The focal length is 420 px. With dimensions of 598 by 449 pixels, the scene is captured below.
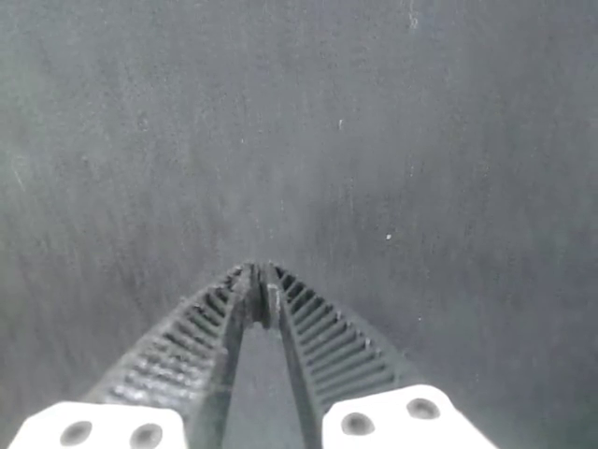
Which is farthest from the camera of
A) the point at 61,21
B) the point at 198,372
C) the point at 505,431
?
the point at 61,21

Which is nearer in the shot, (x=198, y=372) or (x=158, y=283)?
(x=198, y=372)

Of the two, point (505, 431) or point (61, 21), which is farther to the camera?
point (61, 21)

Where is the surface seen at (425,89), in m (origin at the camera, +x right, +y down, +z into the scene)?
(0.051, -0.050, 0.164)

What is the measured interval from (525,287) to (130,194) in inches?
6.07

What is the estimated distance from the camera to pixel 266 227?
16.4cm

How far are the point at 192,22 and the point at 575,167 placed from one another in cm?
15.7

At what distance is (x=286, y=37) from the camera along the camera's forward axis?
0.168 metres

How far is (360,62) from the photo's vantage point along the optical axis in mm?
166

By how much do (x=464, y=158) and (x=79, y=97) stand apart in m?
0.154

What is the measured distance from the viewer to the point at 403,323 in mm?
159

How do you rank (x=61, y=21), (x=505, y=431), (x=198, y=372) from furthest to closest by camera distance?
(x=61, y=21)
(x=505, y=431)
(x=198, y=372)

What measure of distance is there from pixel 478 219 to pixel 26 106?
0.605 ft

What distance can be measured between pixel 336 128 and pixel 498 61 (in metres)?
0.066

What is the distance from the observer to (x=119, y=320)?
0.541 feet

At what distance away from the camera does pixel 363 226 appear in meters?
0.162

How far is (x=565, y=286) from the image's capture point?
156mm

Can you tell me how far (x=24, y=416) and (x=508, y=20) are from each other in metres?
0.241

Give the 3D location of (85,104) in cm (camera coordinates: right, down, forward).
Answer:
(-8.4, -4.6, 17.2)

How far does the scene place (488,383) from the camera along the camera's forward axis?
15.6 centimetres

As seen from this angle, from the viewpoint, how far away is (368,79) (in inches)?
6.51

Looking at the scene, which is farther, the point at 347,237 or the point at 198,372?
the point at 347,237

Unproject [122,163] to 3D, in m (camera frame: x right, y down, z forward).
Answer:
(-0.068, -0.022, 0.169)
